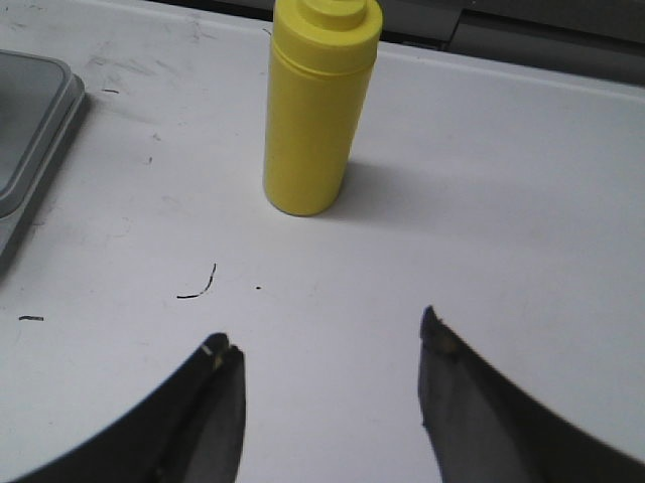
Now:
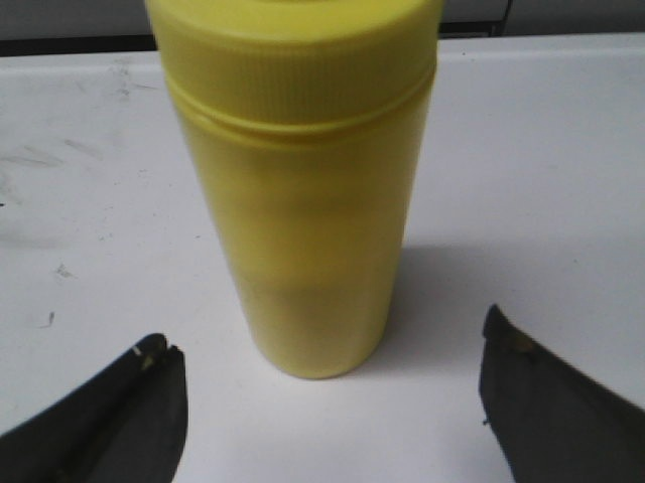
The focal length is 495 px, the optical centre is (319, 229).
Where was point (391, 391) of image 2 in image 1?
[332, 228]
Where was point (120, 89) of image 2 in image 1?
[192, 34]
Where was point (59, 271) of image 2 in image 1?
[154, 136]
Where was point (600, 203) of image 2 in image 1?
[470, 160]
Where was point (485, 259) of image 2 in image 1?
[398, 176]
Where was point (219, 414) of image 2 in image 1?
[241, 222]
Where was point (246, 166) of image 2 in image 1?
[296, 83]
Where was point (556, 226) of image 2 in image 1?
[442, 168]
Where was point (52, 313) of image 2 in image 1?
[151, 157]
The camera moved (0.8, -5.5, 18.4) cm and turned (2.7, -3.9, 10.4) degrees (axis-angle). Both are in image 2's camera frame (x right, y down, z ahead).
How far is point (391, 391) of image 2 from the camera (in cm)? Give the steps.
In image 1: (332, 228)
Lens distortion: small
Corrected for the turn = (332, 228) rotated by (-2.7, 3.9, -10.4) degrees = (367, 246)
Parallax in y = 246 − 391 = -145 px
Pixels from centre = 246 − 229 = 17 px
Depth = (focal length × move down − pixels from centre × move ahead) / parallax = (495 × (-5.5) − 17 × 18.4) / (-145) = (-2722.5 − 312.8) / (-145) = -3035.3 / (-145) = 20.9 cm
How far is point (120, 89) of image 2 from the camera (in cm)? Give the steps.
In image 1: (192, 34)
Lens distortion: small
Corrected for the turn = (192, 34) rotated by (-2.7, 3.9, -10.4) degrees = (199, 85)
Parallax in x = 199 − 120 = 79 px
Pixels from centre = 199 − 319 = -120 px
Depth = (focal length × move right − pixels from centre × move ahead) / parallax = (495 × 0.8 − (-120) × 18.4) / 79 = (396 − (-2208)) / 79 = 2604 / 79 = 33.0 cm
